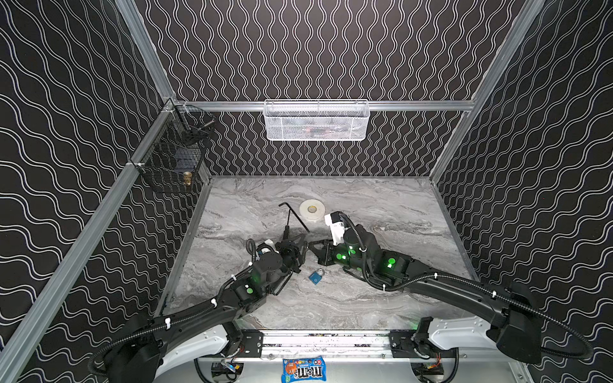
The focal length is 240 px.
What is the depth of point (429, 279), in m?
0.492
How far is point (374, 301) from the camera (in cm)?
84.2
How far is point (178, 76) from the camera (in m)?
0.880
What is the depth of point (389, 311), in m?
0.821
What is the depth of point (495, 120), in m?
0.856
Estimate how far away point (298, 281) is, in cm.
89.0
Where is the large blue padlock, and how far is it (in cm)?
(315, 277), 89.0 cm
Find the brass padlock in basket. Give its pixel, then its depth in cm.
(187, 175), 82.5 cm
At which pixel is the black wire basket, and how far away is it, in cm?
(172, 157), 94.7 cm
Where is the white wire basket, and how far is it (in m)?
(320, 116), 0.604 m
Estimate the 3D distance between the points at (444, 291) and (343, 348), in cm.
43.2
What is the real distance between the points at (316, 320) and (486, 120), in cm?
96.6
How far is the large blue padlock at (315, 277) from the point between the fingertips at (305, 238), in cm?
20.6
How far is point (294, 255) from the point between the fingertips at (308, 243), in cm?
6.4
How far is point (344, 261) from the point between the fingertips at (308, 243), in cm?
14.5
